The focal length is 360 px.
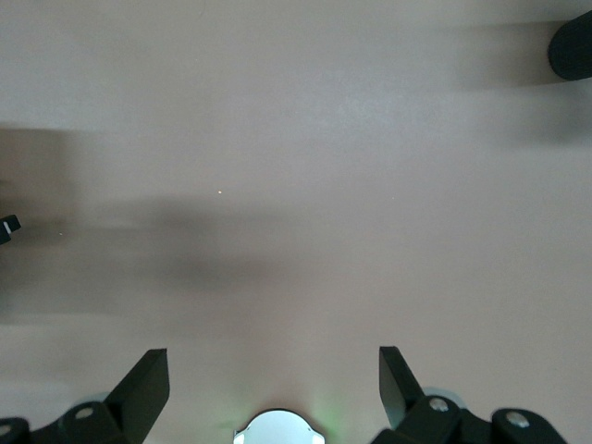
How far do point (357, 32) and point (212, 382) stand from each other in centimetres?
71.4

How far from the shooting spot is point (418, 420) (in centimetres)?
9.8

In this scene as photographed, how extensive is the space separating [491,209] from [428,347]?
291 millimetres

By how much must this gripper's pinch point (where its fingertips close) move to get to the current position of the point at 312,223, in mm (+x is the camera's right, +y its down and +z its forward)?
(36, -60, 495)

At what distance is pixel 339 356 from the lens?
28.03 inches

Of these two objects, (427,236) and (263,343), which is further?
(263,343)

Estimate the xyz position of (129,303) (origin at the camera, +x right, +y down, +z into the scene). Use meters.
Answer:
(-0.332, 0.158, 0.701)

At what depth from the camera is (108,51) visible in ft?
2.00

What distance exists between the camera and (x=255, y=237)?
667 mm

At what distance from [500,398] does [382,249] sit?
0.40 m

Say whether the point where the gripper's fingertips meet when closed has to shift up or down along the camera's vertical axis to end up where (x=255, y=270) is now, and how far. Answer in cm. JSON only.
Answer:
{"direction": "down", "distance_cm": 3.0}

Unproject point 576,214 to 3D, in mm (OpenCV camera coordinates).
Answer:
(504, -17, 642)

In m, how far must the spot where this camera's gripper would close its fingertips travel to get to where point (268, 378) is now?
0.62

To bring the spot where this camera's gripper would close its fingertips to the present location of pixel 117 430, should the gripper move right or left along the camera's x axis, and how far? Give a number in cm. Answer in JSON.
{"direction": "left", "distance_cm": 3.6}

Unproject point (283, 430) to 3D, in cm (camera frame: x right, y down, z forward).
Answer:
(-2.9, 40.9, 70.1)

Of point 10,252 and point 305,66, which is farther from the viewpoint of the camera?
point 10,252

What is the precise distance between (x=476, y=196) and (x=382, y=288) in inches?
9.40

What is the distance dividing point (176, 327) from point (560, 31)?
854mm

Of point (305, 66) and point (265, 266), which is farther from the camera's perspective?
point (265, 266)

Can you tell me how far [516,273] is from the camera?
667 millimetres

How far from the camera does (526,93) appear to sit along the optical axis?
604mm

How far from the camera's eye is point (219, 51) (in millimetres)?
604

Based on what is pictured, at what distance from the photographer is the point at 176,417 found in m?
0.75

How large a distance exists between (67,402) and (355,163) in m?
0.77

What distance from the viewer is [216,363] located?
0.72 meters
